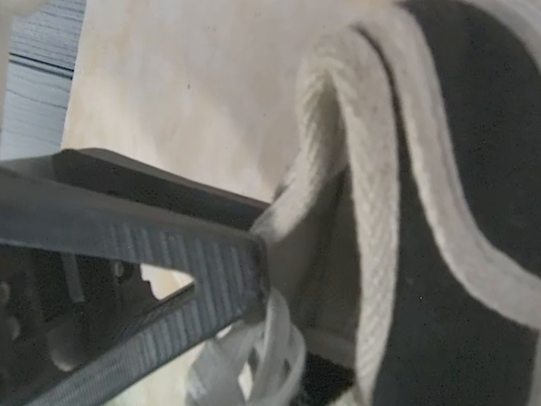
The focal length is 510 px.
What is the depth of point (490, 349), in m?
0.092
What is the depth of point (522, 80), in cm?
9.1
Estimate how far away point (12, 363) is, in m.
0.108
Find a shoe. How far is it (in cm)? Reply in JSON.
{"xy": [461, 221], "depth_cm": 8.5}
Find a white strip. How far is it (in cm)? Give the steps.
Pixel: (492, 278)
Endpoints: (367, 19), (526, 324)
Apparent span = √((526 − 367)² + (324 − 19)²) = 344 px
Physical span ≈ 5.8 cm
Depth = focal length × physical span / apparent span = 510 × 5.8 / 344 = 8.6 cm
